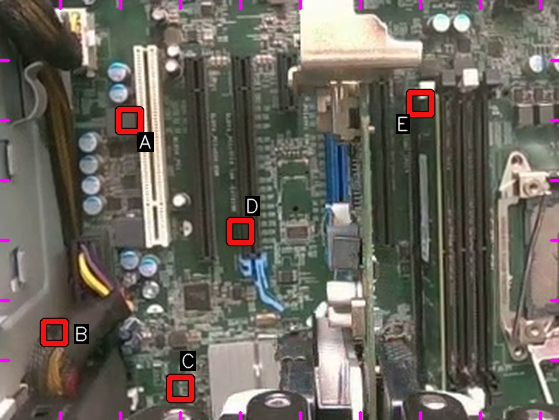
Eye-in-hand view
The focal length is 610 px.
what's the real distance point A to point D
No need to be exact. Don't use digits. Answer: three inches
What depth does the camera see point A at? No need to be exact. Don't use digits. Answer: ten inches
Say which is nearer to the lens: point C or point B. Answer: point B
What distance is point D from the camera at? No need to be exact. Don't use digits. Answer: eleven inches
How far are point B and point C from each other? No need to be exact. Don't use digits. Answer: four inches
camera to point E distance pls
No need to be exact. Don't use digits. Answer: eleven inches
